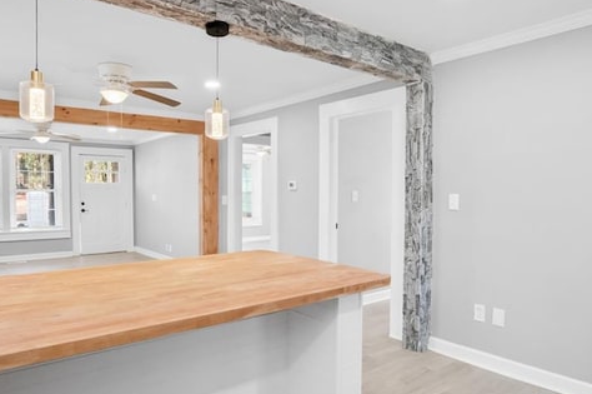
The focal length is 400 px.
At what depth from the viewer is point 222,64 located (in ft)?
11.8

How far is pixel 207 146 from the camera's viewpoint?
584 cm

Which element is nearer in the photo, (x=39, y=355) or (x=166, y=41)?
(x=39, y=355)

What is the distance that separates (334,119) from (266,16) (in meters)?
2.07

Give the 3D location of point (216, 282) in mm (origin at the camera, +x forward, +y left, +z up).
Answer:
(1616, 325, -344)

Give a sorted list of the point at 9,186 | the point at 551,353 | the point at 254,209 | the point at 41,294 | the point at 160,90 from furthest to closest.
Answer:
the point at 254,209
the point at 9,186
the point at 160,90
the point at 551,353
the point at 41,294

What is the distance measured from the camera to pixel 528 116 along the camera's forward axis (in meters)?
2.87

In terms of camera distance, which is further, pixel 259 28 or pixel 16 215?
pixel 16 215

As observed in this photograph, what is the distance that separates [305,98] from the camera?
459 cm

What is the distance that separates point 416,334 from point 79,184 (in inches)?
278

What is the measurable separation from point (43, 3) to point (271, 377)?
8.29 ft

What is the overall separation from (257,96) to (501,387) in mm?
3675

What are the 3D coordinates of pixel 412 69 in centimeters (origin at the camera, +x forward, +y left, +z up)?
(321, -91, 101)

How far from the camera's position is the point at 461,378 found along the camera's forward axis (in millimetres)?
2899

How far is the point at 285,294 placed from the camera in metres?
1.46

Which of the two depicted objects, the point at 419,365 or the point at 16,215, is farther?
the point at 16,215

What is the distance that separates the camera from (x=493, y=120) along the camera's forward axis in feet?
9.98

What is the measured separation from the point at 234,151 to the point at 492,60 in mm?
3588

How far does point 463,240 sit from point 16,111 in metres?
4.92

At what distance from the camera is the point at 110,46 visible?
3096 millimetres

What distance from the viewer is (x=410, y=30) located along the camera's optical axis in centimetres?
287

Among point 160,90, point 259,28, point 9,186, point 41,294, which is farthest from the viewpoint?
point 9,186

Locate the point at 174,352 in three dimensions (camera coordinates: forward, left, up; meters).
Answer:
(1.55, 0.48, -0.60)
